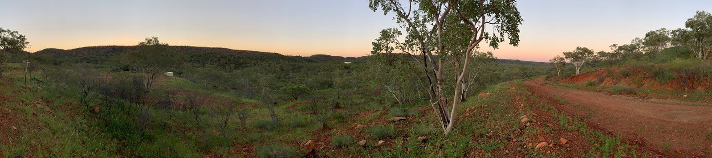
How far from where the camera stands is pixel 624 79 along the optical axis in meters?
17.7

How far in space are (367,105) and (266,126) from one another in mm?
7372

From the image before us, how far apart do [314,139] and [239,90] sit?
86.2ft

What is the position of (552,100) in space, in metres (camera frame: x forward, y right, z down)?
(10.61, 7.17, 0.78)

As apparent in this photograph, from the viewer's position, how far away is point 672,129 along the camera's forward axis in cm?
594

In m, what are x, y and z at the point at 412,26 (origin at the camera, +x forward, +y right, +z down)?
(7.85, 1.51, -1.37)

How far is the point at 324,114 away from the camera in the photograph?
15.4 m

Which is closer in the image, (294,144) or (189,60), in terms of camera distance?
(294,144)

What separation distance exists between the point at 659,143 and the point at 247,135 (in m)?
11.4

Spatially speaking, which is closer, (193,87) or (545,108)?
(545,108)

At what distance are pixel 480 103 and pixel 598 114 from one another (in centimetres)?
369

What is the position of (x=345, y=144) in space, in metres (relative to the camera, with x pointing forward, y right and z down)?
(8.94, -0.28, 1.92)

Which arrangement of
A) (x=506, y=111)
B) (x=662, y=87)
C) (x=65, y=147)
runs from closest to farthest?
(x=65, y=147) → (x=506, y=111) → (x=662, y=87)

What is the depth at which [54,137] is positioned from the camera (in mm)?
6356

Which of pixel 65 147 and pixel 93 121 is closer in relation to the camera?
pixel 65 147

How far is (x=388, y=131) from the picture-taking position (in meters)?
9.23

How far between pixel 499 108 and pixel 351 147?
16.6 ft

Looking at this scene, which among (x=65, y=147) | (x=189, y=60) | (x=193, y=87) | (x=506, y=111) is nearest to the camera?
(x=65, y=147)

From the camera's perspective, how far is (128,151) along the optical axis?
761cm

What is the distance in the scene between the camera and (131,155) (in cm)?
754

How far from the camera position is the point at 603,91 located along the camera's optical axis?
14901 mm

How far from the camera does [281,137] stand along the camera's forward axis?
11.1 meters

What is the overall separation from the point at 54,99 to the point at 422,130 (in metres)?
11.5
